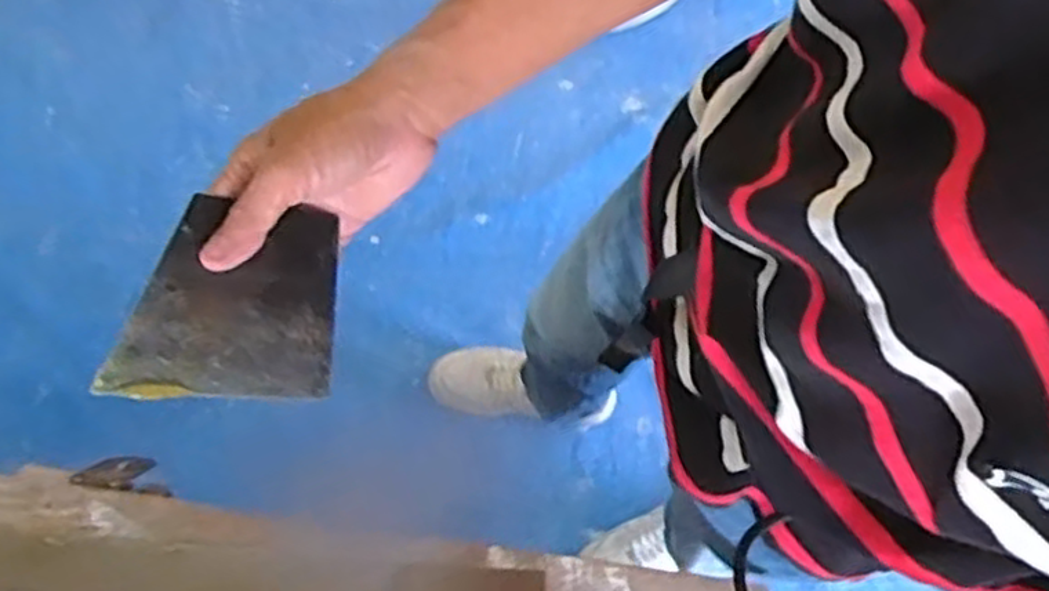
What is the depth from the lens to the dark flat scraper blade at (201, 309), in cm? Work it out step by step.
Edge pixels: (93, 377), (331, 375)
Actual span across the view ≈ 11.8 cm
Span in the image = √((331 - 93)² + (377 - 375)²) = 238 px
Focal length ≈ 900 px
Distance from the camera = focal length · actual span / span in the image = 900 · 11.8 / 238 = 44.6 cm
